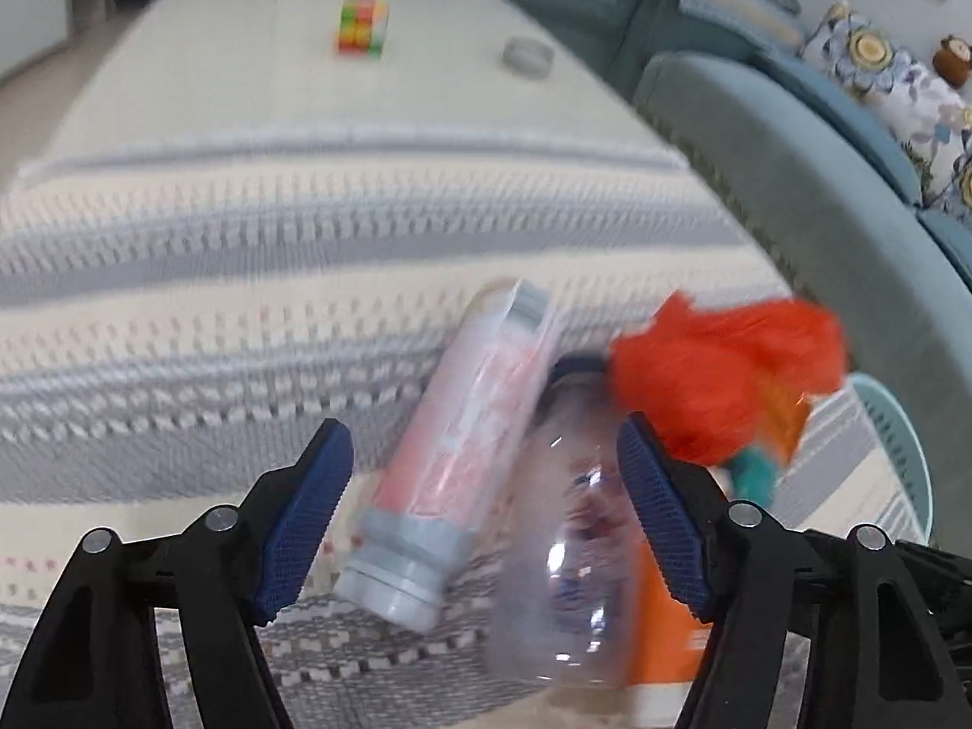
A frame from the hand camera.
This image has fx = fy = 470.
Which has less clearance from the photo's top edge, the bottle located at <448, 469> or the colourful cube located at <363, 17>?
the colourful cube

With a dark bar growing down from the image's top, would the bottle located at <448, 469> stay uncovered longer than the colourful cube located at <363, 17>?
yes

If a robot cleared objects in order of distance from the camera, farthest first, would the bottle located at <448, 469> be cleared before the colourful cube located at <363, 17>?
no

